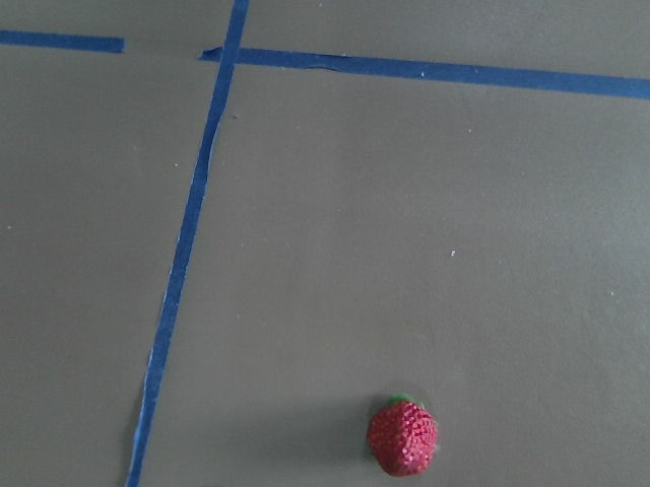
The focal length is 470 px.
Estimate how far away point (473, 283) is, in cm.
23.0
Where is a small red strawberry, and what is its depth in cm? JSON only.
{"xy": [402, 431], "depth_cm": 20.5}
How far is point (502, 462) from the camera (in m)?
0.218
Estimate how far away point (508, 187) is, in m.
0.232
